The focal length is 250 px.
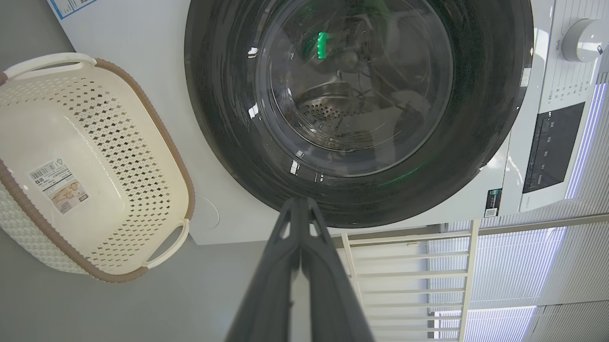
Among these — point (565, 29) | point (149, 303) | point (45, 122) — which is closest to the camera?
point (565, 29)

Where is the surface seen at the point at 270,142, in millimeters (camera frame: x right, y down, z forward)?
(-55, -45, 397)

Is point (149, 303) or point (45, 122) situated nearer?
point (45, 122)

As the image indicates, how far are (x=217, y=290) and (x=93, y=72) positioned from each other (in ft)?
1.890

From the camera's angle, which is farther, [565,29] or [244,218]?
[244,218]

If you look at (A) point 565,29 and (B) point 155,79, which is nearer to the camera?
(A) point 565,29

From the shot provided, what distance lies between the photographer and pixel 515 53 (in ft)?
0.875

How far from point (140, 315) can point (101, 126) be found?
1.120 feet

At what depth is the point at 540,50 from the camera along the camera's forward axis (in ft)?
0.938

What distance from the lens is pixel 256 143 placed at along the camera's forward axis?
389 mm

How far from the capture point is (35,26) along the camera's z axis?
0.344 meters

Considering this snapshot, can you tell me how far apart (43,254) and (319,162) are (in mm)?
380

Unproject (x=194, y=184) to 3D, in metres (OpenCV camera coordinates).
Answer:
(-0.215, 0.027, 0.490)

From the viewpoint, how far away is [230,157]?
0.396 metres

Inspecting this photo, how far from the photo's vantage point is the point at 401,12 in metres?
0.304

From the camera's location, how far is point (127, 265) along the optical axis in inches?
13.43

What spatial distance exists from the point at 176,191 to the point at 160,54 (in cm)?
22.7

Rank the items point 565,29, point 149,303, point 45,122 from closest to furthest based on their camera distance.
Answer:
point 565,29 → point 45,122 → point 149,303

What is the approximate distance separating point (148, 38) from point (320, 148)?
1.001 feet

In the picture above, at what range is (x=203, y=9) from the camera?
0.294 meters

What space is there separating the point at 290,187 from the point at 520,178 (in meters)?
0.367

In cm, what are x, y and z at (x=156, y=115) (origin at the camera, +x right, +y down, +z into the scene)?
(-23.9, -8.9, 39.8)

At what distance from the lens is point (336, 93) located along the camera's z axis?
0.380m
